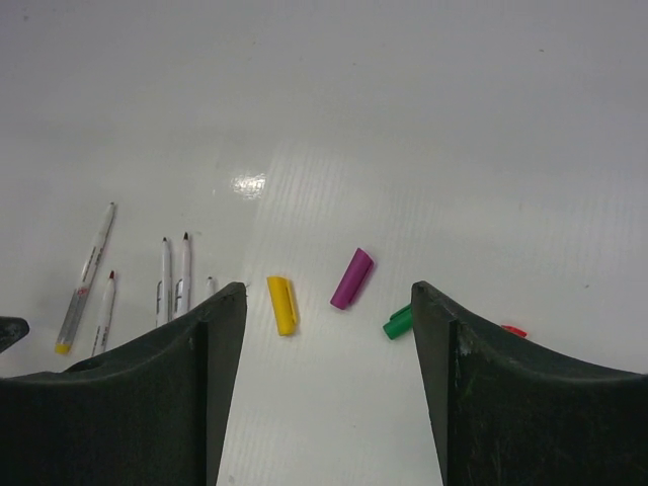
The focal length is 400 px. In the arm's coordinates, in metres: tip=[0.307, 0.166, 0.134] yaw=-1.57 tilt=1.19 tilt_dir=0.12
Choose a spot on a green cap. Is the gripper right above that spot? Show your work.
Green cap: at (399, 324)
Spot straight below the gripper: (382, 320)
Error right in the image: about 0.012 m
Error up in the image: about -0.004 m
Image right, in the arm's axes = (cos(yaw), sin(yaw)) = (cos(-1.57), sin(-1.57)) = (0.001, -1.000)
Image up, in the arm's axes = (-sin(yaw), cos(yaw)) = (1.000, 0.001)
Move = error right * image right + error up * image up = 0.012 * (0.001, -1.000) + (-0.004) * (1.000, 0.001) = (-0.004, -0.012) m
Target = tip + move = (0.307, 0.166) + (-0.004, -0.012) = (0.303, 0.154) m
Length of the move = sqrt((-0.004)^2 + (-0.012)^2) = 0.013 m
Lined up (within 0.02 m)? 0.013 < 0.02, so yes
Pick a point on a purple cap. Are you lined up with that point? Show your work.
Purple cap: at (360, 265)
Spot straight below the gripper: (382, 320)
Error right in the image: about -0.011 m
Error up in the image: about 0.035 m
Image right, in the arm's axes = (cos(yaw), sin(yaw)) = (cos(-1.57), sin(-1.57)) = (0.001, -1.000)
Image up, in the arm's axes = (-sin(yaw), cos(yaw)) = (1.000, 0.001)
Move = error right * image right + error up * image up = -0.011 * (0.001, -1.000) + 0.035 * (1.000, 0.001) = (0.035, 0.011) m
Target = tip + move = (0.307, 0.166) + (0.035, 0.011) = (0.342, 0.177) m
Length of the move = sqrt(0.035^2 + 0.011^2) = 0.037 m
Lined up (within 0.02 m)? 0.037 >= 0.02, so no
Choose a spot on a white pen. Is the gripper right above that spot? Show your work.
White pen: at (79, 298)
Spot straight below the gripper: (382, 320)
Error right in the image: about -0.248 m
Error up in the image: about 0.024 m
Image right, in the arm's axes = (cos(yaw), sin(yaw)) = (cos(-1.57), sin(-1.57)) = (0.001, -1.000)
Image up, in the arm's axes = (-sin(yaw), cos(yaw)) = (1.000, 0.001)
Move = error right * image right + error up * image up = -0.248 * (0.001, -1.000) + 0.024 * (1.000, 0.001) = (0.024, 0.248) m
Target = tip + move = (0.307, 0.166) + (0.024, 0.248) = (0.331, 0.414) m
Length of the move = sqrt(0.024^2 + 0.248^2) = 0.249 m
Lined up (within 0.02 m)? 0.249 >= 0.02, so no
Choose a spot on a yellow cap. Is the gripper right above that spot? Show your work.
Yellow cap: at (279, 288)
Spot straight below the gripper: (382, 320)
Error right in the image: about -0.069 m
Error up in the image: about 0.023 m
Image right, in the arm's axes = (cos(yaw), sin(yaw)) = (cos(-1.57), sin(-1.57)) = (0.001, -1.000)
Image up, in the arm's axes = (-sin(yaw), cos(yaw)) = (1.000, 0.001)
Move = error right * image right + error up * image up = -0.069 * (0.001, -1.000) + 0.023 * (1.000, 0.001) = (0.023, 0.069) m
Target = tip + move = (0.307, 0.166) + (0.023, 0.069) = (0.330, 0.235) m
Length of the move = sqrt(0.023^2 + 0.069^2) = 0.073 m
Lined up (within 0.02 m)? 0.073 >= 0.02, so no
